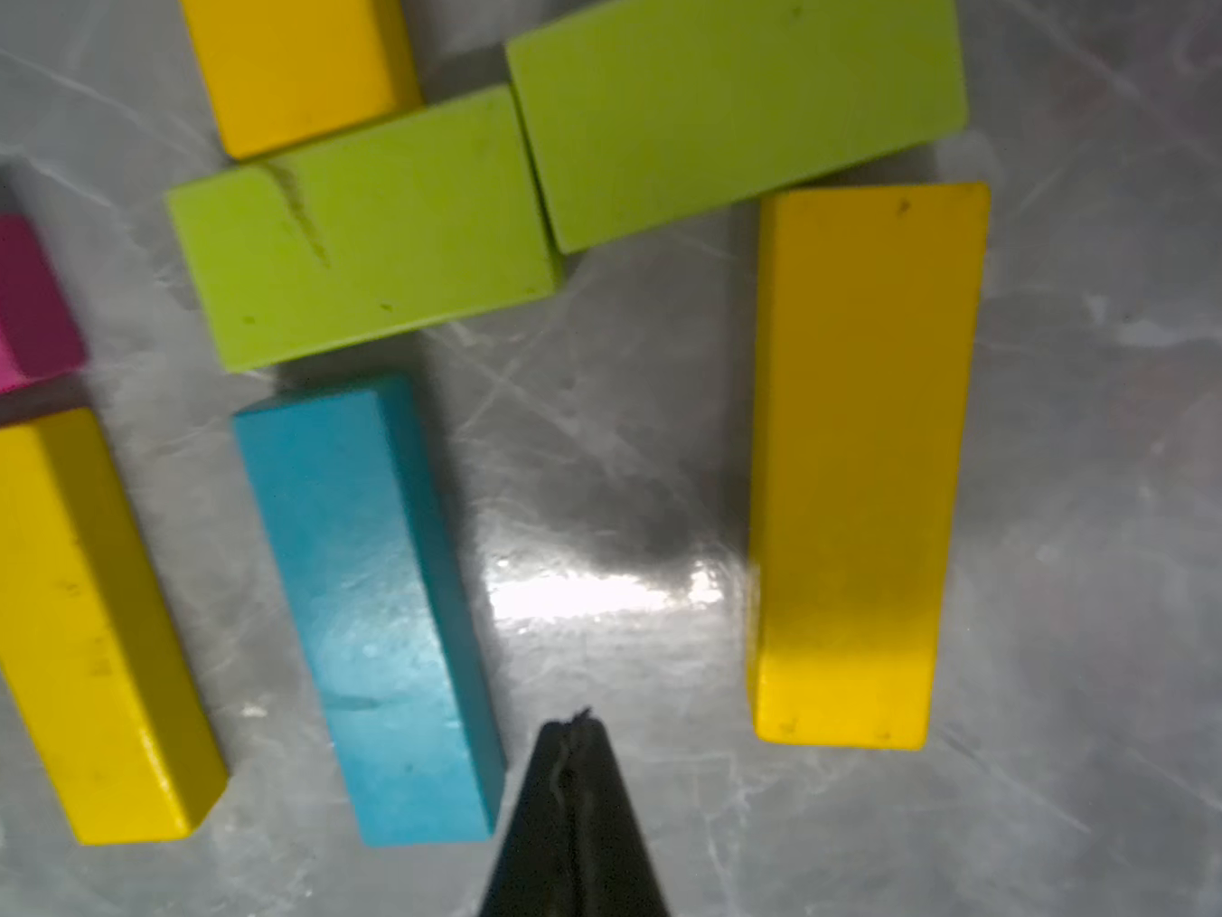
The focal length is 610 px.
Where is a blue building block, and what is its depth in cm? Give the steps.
Position in the image: (364, 601)
Opposite edges: (319, 392), (448, 842)
Apparent size = √((448 − 319)² + (842 − 392)²) = 468 px
Real size ≈ 9.0 cm
Depth = focal length × real size ÷ apparent size = 610 × 9.0 ÷ 468 = 11.7 cm
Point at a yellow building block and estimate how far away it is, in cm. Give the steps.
Position in the image: (863, 462)
Opposite edges: (850, 746), (876, 186)
Apparent size = √((876 − 850)² + (746 − 186)²) = 561 px
Real size ≈ 8.8 cm
Depth = focal length × real size ÷ apparent size = 610 × 8.8 ÷ 561 = 9.6 cm
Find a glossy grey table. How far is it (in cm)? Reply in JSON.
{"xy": [1164, 538], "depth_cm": 10.8}
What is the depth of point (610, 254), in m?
0.108
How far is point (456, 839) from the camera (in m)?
0.125
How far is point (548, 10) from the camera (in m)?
0.100
